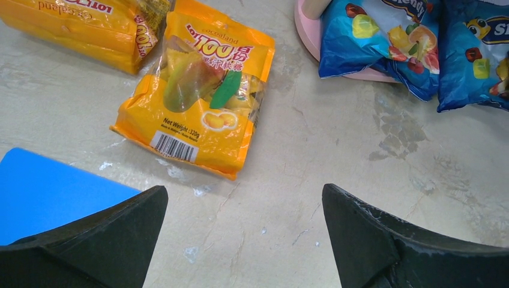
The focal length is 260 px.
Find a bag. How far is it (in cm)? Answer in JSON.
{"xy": [188, 115], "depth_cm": 24.7}
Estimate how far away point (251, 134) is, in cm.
26.2
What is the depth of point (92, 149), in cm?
27.6
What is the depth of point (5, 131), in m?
0.260
